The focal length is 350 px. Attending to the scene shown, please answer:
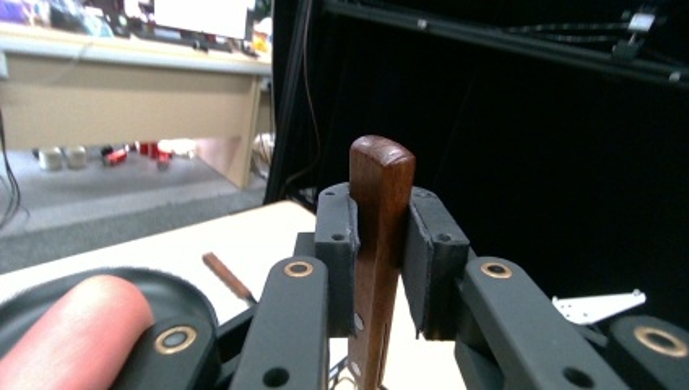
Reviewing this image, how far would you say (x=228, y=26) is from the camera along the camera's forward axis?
1.97 m

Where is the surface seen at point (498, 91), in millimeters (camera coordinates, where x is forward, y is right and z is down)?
(1107, 483, -326)

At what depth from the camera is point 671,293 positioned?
91.4 centimetres

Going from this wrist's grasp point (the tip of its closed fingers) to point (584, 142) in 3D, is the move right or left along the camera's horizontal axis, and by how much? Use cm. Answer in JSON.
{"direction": "right", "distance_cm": 66.1}

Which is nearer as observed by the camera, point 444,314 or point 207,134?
point 444,314

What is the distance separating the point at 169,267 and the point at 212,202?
152.9 cm

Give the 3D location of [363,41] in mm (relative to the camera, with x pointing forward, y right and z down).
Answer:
(1393, 74, -610)

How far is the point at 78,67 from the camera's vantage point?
134.6 cm

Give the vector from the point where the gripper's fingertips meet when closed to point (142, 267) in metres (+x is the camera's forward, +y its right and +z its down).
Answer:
(0.305, -0.251, 0.078)

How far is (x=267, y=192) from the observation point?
1761 millimetres

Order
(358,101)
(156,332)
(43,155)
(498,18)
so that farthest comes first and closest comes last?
(43,155)
(358,101)
(498,18)
(156,332)

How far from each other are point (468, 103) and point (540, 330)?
1222 mm

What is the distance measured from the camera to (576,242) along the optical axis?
102.1 cm

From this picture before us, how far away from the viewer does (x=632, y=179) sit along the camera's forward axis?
0.93 metres

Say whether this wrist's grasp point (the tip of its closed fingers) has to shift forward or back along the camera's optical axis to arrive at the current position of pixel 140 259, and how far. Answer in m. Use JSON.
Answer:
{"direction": "forward", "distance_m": 0.361}

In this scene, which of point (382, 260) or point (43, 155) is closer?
point (382, 260)

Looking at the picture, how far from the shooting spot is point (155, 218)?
1676mm

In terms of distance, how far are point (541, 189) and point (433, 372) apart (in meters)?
0.83

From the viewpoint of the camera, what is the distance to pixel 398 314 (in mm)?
498

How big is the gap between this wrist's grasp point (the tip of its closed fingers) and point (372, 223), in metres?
0.02

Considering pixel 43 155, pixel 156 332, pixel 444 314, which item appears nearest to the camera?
pixel 156 332

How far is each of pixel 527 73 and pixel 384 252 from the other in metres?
1.16

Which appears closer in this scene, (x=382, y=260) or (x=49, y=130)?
(x=382, y=260)

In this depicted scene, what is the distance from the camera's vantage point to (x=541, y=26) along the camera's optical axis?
3.392 ft

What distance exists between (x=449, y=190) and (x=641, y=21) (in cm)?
66.5

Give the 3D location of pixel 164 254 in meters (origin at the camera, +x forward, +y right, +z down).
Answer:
(0.494, -0.253, 0.083)

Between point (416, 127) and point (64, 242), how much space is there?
1.46 m
